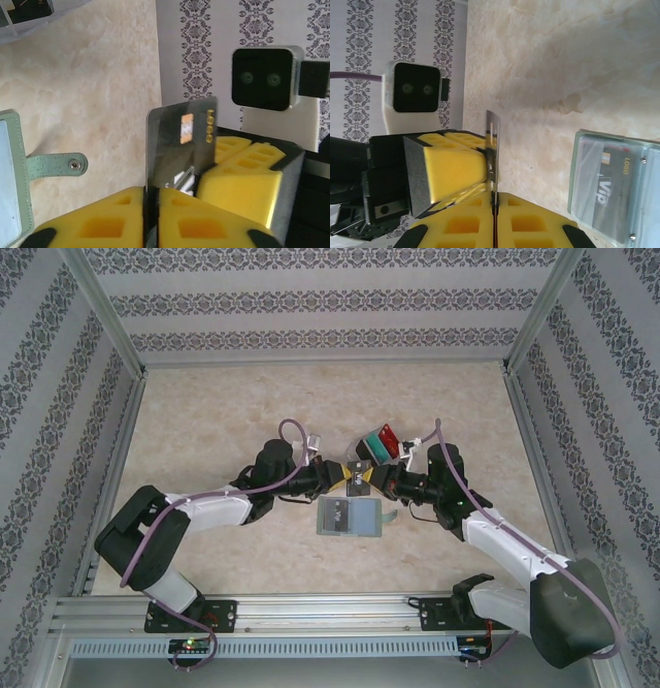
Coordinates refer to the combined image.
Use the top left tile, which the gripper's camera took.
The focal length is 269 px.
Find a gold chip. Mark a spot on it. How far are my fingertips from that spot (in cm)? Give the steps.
Where the fingertips would meet: pixel (151, 201), depth: about 9.4 cm
Gold chip: pixel (183, 139), depth: about 10.4 cm
Ahead = object depth - fingertip depth = 10.4 - 9.4 = 1.0 cm
Right of the fingertips: about 1.2 cm
Down from the fingertips: about -2.0 cm
Total distance = sqrt(ahead^2 + right^2 + down^2) = sqrt(1.0^2 + 1.2^2 + (-2.0)^2) = 2.5 cm
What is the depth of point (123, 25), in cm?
42.0
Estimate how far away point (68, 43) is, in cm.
28.8
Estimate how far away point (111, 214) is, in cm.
7.1
